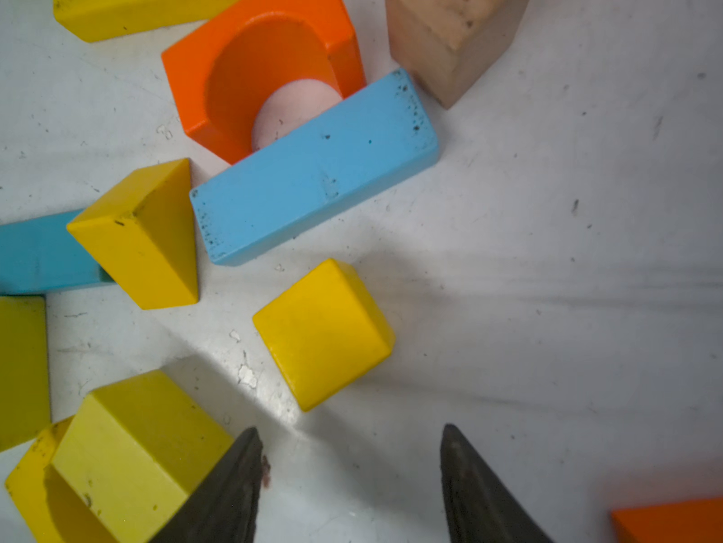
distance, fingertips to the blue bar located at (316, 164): 3.3 inches.
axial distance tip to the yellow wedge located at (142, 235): 1.4 inches.
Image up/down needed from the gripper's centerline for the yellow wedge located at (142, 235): Up.
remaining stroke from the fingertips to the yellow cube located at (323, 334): 0.2 inches.
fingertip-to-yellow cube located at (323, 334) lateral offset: Left 0.3 inches.
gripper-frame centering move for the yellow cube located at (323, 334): Left 0.3 inches, up 1.4 inches.
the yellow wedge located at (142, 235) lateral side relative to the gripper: Left.
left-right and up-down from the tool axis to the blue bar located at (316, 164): Left 0.5 inches, up 2.8 inches.
